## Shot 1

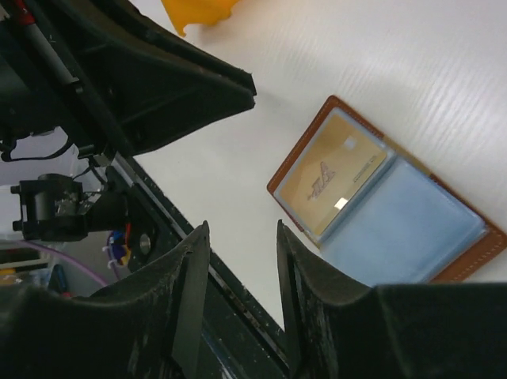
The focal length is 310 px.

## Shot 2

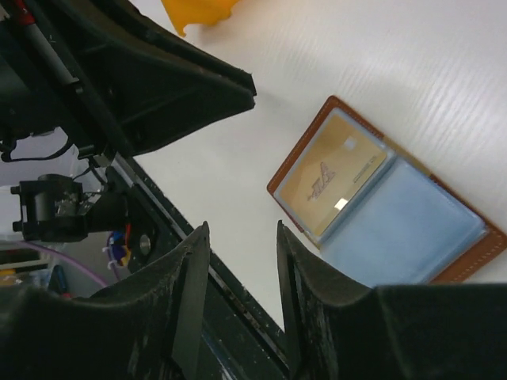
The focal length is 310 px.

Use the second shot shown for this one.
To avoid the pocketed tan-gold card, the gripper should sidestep left.
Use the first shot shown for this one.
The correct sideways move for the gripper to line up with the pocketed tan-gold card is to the right.
